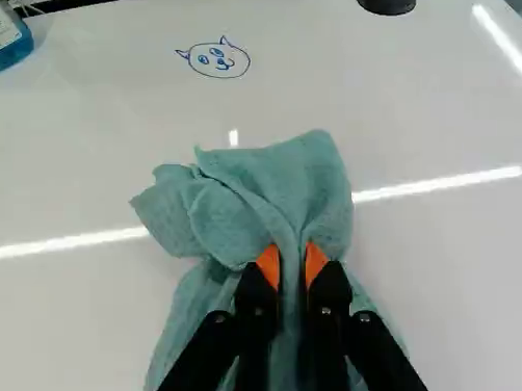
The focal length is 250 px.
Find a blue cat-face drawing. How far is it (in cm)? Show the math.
Position in the image: (219, 60)
Edge pixels: (192, 68), (245, 51)
Size in the image = √((245 - 192)² + (68 - 51)²) = 56 px
Actual size ≈ 7.2 cm
Depth = focal length · actual size / size in the image = 250 · 7.2 / 56 = 32.1 cm
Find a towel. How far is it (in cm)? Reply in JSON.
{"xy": [281, 176], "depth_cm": 19.0}
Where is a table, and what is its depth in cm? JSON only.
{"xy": [447, 255], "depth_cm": 21.5}
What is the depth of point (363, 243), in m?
0.22
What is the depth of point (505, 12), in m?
0.36
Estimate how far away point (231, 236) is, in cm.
18.2
